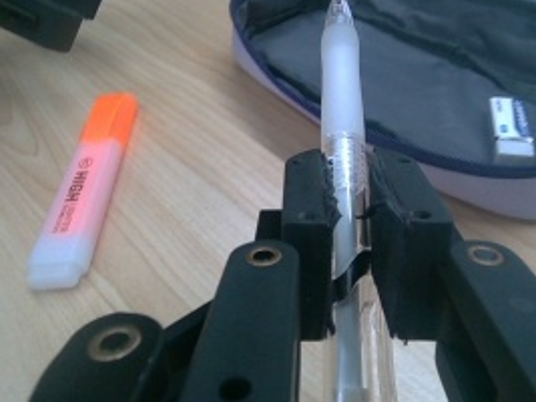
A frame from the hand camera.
camera-nearest of the frosted translucent plastic pen located at (342,111) and the open fabric pencil case located at (448,89)	the frosted translucent plastic pen
required jaw opening for the highlighter marker located at (79,191)	2.4 cm
Euclidean the highlighter marker located at (79,191)–the frosted translucent plastic pen located at (342,111)	16.5 cm
depth at the highlighter marker located at (79,191)	21.1 cm
